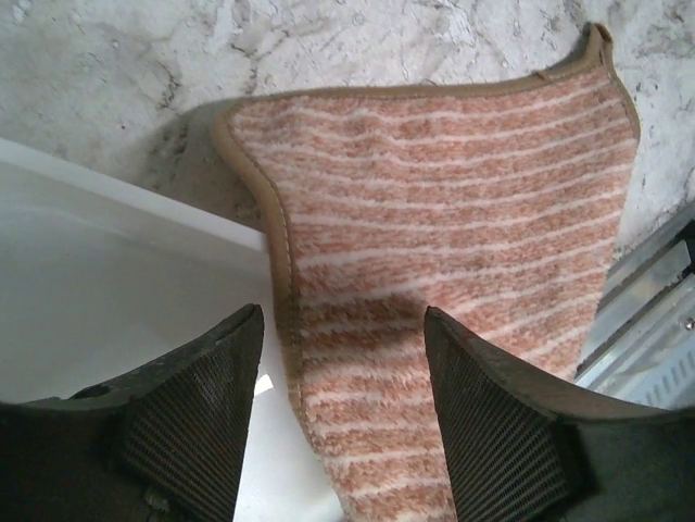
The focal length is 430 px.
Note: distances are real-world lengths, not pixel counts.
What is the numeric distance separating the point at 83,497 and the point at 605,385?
0.333 m

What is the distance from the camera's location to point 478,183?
0.223m

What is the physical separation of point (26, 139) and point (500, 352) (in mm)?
182

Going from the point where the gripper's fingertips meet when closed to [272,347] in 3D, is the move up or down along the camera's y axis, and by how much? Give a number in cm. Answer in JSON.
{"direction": "down", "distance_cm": 2.2}

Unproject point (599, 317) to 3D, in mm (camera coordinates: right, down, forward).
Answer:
(176, 38, 294)

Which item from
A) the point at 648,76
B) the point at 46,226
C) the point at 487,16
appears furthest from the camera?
the point at 648,76

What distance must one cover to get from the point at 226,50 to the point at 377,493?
19.4 centimetres

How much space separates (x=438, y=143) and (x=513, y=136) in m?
0.055

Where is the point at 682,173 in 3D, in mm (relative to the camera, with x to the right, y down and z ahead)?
(247, -66, 310)

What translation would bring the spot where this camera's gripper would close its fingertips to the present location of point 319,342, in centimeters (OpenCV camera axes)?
(-0.4, 1.1, 0.8)

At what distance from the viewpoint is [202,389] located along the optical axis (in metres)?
0.089

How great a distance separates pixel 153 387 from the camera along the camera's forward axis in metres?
0.077

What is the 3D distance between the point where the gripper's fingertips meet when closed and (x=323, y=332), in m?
0.011

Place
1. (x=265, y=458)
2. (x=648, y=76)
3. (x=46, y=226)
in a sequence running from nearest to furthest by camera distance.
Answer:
1. (x=46, y=226)
2. (x=265, y=458)
3. (x=648, y=76)

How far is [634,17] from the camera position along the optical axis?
275 mm

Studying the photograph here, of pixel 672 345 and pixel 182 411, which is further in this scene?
pixel 672 345

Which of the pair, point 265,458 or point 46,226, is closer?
point 46,226

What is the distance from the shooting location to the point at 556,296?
0.224m

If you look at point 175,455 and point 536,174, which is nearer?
point 175,455

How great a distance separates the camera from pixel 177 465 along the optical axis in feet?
0.252

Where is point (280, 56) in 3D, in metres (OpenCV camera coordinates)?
(-0.030, -0.094, 0.193)

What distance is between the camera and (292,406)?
166 millimetres

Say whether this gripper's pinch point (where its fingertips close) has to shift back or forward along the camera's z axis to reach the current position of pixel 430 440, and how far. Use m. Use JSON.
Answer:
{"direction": "forward", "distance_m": 0.019}

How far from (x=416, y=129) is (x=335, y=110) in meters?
0.043

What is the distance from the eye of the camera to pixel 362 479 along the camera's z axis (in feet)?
0.540

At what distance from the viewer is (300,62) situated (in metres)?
0.196

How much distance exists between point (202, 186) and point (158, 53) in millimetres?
56
